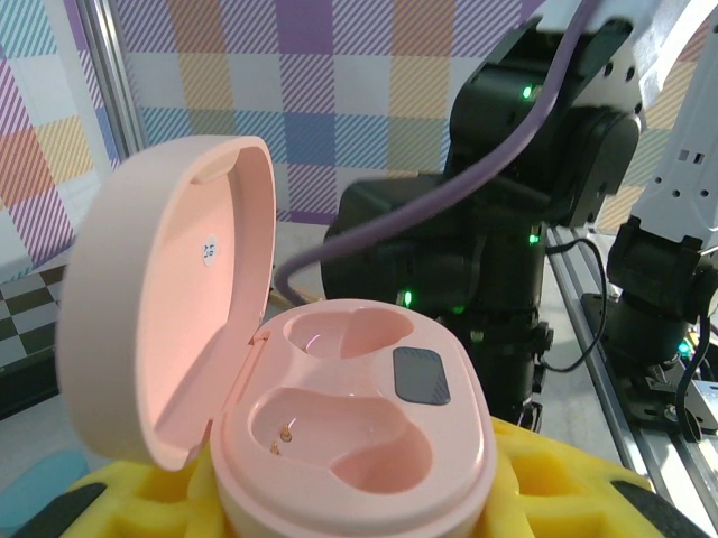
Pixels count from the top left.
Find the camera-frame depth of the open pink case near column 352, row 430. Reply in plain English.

In this image, the depth of the open pink case near column 352, row 430 is roughly 7.6cm.

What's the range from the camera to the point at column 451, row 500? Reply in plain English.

Looking through the camera, the point at column 451, row 500 is about 6.3cm away.

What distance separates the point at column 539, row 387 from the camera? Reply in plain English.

The estimated depth of the point at column 539, row 387 from the camera is 27.1cm.

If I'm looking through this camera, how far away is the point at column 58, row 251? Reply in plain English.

The depth of the point at column 58, row 251 is 68.8cm.

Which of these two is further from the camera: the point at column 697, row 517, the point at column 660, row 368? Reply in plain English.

Looking at the point at column 697, row 517 and the point at column 660, row 368, the one further back is the point at column 660, row 368.

